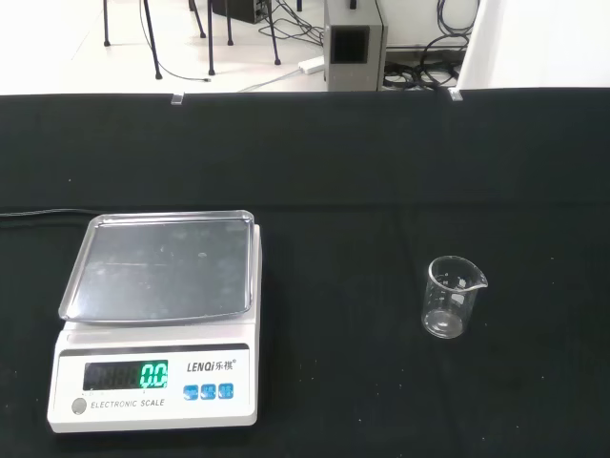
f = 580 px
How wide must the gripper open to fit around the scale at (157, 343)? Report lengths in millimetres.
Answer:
around 188 mm
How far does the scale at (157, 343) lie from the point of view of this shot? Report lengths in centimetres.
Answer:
around 56.1 cm
